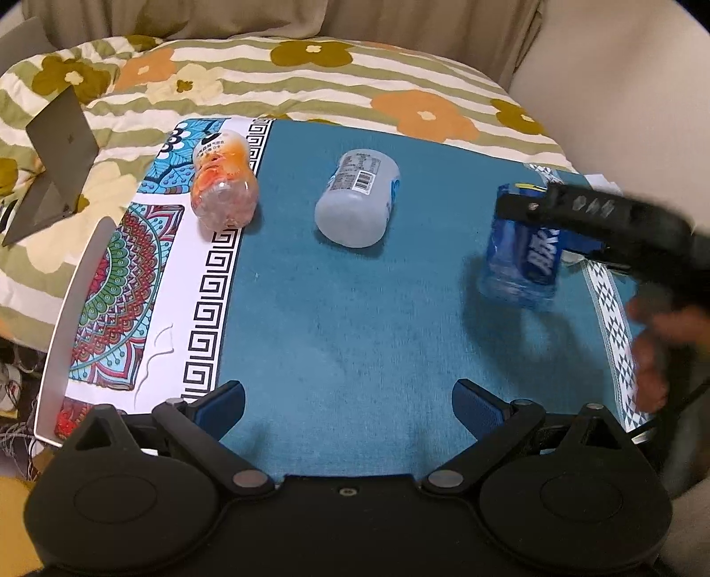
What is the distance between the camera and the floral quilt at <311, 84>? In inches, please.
29.6 inches.
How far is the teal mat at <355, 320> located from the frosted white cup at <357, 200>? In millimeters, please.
My estimate is 94 millimeters.
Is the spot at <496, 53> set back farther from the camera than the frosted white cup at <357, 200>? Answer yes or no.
yes
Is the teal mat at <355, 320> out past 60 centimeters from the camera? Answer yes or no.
no
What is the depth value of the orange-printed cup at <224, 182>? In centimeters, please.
Close to 23.3 centimeters.
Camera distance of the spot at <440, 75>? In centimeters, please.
The spot at <440, 75> sits about 91.0 centimeters away.
